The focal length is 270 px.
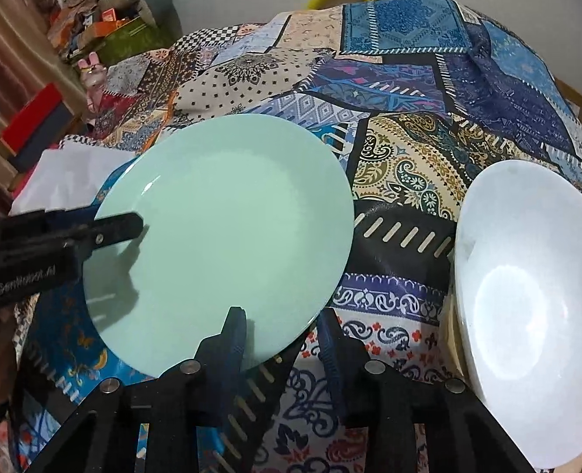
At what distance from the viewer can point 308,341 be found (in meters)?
0.114

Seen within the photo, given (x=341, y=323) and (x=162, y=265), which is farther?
(x=162, y=265)

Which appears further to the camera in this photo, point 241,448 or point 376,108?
point 376,108

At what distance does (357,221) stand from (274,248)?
0.149 ft

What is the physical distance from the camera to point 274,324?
0.390ft

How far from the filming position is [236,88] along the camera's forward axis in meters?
0.365

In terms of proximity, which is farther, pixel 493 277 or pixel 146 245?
pixel 146 245

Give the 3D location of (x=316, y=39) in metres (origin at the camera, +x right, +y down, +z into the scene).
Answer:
(0.055, -0.396, 0.437)

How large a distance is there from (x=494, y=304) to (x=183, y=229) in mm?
184

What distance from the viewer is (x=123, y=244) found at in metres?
0.158

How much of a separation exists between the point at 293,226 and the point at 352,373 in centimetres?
8.6

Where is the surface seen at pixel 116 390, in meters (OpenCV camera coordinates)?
(-0.050, 0.044, 0.057)

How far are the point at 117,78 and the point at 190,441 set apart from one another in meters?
0.889

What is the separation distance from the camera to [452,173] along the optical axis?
13.1 centimetres

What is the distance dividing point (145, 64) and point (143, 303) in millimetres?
818

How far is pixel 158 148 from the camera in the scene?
0.184m

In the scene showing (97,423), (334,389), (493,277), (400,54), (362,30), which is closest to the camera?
(97,423)

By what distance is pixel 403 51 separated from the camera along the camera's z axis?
36.9cm

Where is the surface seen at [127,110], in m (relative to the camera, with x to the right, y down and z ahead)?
(-0.450, -0.362, 0.595)

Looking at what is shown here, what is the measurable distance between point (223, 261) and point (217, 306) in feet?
0.083

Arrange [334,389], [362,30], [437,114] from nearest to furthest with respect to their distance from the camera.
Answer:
[334,389]
[437,114]
[362,30]

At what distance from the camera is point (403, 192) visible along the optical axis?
134 millimetres

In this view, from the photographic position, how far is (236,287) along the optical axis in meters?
0.136
